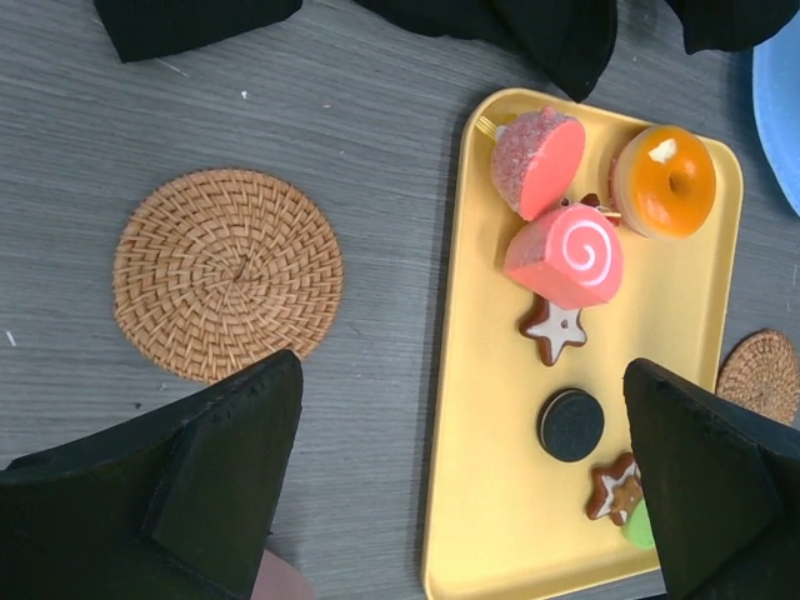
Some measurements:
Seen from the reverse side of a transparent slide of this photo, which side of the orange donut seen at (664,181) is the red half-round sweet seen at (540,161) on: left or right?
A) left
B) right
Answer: B
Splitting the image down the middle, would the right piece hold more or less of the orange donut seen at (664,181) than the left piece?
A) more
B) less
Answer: A
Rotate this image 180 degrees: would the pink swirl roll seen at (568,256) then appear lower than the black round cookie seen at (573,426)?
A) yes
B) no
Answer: A
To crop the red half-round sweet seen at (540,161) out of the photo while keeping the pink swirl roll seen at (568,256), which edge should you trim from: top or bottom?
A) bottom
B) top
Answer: B
